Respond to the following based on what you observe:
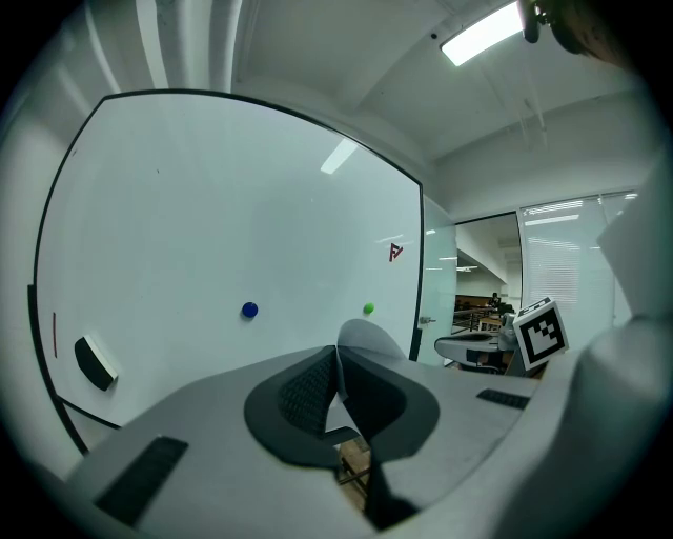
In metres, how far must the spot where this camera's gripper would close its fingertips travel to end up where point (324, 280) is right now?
0.251

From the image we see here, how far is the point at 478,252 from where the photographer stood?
2160 mm

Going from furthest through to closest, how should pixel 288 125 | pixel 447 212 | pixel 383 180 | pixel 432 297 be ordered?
pixel 447 212
pixel 432 297
pixel 383 180
pixel 288 125

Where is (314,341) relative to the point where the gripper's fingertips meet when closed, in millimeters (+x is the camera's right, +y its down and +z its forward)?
(-59, 111, 232)

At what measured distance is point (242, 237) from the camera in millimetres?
276

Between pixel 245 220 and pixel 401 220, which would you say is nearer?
pixel 245 220

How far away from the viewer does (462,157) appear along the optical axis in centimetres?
181.2

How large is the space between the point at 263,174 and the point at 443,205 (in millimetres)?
2775

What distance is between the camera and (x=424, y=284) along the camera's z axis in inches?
65.87

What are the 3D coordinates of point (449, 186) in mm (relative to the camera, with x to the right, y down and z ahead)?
(1803, -1334, 2067)

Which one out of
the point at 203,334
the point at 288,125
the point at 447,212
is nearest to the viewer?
the point at 203,334

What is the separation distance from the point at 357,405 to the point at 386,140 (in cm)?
240.4

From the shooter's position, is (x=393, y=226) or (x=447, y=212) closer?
(x=393, y=226)

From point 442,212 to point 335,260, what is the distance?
2331 millimetres

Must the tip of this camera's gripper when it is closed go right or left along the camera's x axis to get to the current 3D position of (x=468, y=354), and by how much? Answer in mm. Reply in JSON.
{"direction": "right", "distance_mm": 185}

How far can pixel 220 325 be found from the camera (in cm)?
25.3

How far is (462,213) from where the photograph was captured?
1.951 metres

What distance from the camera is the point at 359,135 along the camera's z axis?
4.735 feet

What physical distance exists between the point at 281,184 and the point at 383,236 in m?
0.303

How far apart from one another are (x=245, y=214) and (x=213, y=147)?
17.7 cm

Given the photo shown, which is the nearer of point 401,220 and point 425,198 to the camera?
point 401,220

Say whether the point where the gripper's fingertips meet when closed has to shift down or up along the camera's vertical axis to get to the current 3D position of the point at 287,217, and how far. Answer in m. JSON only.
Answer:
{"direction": "up", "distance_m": 0.165}

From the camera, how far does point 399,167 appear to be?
0.502 metres

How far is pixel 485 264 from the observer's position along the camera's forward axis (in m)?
2.233

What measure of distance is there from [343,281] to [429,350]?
2.023 m

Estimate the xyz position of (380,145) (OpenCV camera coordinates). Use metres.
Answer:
(0.511, -1.479, 1.576)

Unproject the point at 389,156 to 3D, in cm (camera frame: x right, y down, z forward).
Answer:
(63.3, -137.4, 163.0)
